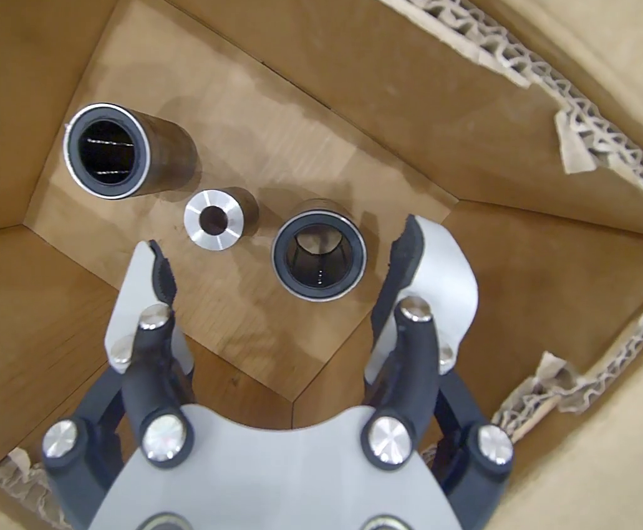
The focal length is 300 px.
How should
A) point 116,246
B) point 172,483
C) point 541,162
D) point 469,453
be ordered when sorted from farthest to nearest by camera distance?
1. point 116,246
2. point 541,162
3. point 469,453
4. point 172,483

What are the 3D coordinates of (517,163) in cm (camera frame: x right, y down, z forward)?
(7.0, -3.6, 10.7)

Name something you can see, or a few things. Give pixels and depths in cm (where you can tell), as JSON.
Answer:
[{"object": "black-rimmed sleeve", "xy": [319, 257]}, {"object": "wide dark tube", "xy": [107, 152], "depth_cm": 16.2}, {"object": "small silver bushing", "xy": [212, 221], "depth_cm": 18.0}]

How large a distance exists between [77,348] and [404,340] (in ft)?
0.678

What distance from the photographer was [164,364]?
0.073 m

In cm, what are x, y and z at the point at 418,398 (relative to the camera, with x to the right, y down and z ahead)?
(2.2, 3.0, 7.2)

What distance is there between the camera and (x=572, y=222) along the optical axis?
0.123 m

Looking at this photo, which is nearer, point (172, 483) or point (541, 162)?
point (172, 483)

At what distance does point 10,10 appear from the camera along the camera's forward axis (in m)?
0.115

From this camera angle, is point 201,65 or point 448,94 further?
point 201,65

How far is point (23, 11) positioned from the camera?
122 millimetres

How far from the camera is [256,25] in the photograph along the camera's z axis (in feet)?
0.418

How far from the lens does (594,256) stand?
0.108m

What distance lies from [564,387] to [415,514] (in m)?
0.071

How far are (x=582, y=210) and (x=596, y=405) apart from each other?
0.064 metres

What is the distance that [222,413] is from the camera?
216 millimetres

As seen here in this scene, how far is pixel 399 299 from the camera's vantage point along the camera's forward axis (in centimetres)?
8.8

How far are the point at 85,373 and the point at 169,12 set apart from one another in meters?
0.248
